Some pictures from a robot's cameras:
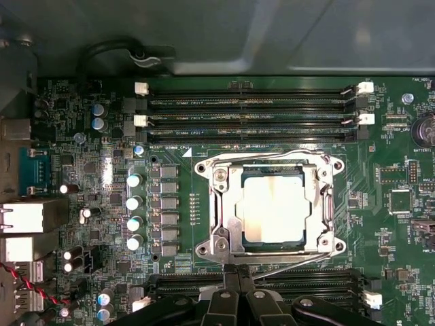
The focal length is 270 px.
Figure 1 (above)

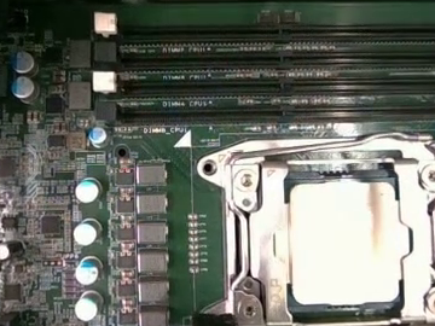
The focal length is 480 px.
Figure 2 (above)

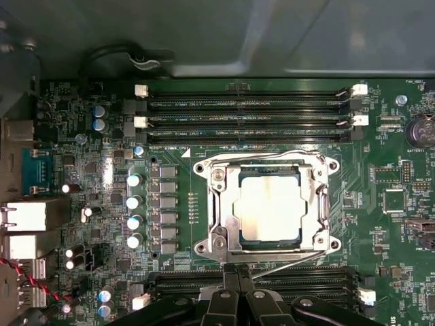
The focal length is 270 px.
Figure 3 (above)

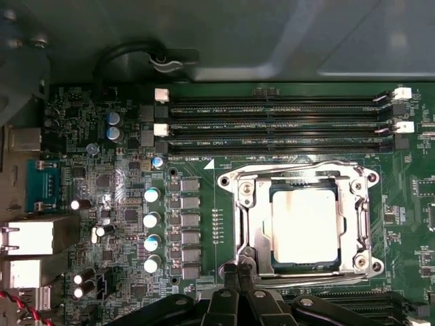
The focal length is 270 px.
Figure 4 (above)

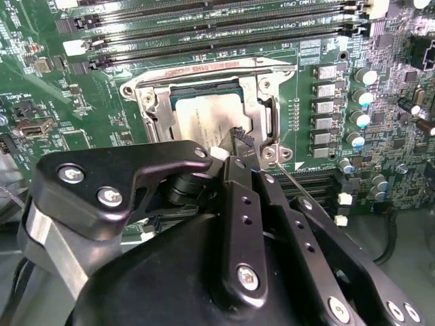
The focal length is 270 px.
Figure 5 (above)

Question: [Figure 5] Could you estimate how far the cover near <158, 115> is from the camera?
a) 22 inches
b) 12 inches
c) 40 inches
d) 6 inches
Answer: d

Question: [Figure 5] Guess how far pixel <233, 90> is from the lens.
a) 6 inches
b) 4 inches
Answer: a

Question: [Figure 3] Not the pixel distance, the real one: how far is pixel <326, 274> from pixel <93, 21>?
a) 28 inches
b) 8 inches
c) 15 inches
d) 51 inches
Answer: b

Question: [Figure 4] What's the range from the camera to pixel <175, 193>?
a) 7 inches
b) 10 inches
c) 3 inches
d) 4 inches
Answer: a

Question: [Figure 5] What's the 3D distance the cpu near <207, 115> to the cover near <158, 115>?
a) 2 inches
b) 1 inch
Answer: b

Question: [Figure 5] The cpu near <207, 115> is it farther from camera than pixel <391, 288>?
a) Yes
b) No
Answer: a

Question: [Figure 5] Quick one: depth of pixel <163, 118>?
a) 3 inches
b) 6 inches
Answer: b

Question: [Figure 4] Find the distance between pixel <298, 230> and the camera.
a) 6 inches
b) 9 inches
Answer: a

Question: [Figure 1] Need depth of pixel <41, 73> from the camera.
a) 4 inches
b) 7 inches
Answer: b

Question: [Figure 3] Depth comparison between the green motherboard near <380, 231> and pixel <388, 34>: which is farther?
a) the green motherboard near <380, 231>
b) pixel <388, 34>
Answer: a

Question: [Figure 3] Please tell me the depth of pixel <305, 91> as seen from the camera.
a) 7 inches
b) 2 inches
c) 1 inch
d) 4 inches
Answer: a

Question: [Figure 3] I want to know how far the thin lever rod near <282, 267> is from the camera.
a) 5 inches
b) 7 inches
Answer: b

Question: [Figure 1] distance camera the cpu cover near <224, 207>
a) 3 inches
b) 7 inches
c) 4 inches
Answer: b

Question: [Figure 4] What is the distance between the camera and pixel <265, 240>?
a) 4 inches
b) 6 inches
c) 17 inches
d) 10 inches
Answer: b

